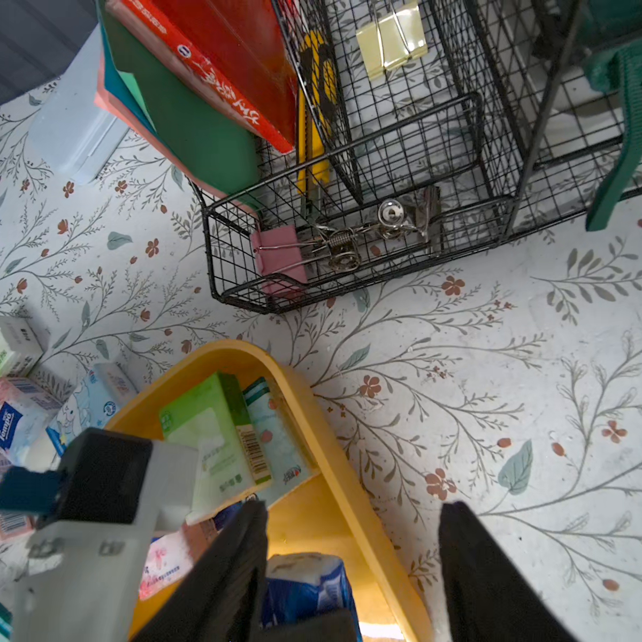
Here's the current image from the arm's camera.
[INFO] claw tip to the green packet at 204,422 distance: 17.2 centimeters.
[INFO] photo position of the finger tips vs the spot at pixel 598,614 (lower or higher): Higher.
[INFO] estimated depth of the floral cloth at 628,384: 22.6 centimeters.
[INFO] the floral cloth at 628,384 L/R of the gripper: Right.
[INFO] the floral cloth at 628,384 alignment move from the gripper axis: Right by 16.9 centimeters; down by 5.0 centimeters.
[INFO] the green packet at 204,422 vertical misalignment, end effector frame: Down by 7.5 centimeters.
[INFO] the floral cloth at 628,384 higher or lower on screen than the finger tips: Higher.
